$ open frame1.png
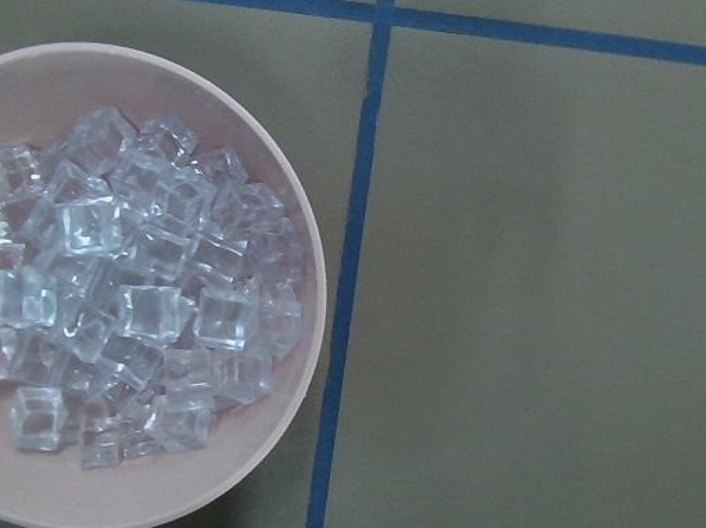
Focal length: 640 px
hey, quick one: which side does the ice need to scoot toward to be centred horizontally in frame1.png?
Right.
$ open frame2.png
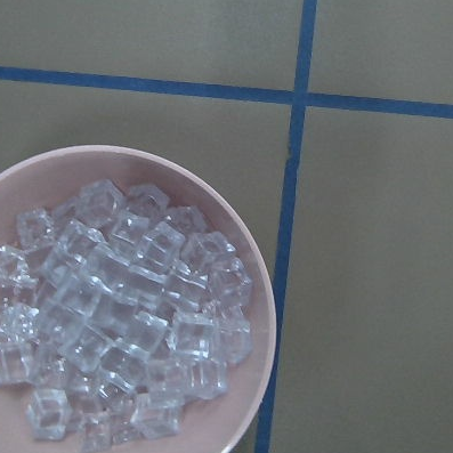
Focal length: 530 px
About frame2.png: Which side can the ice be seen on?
Left.
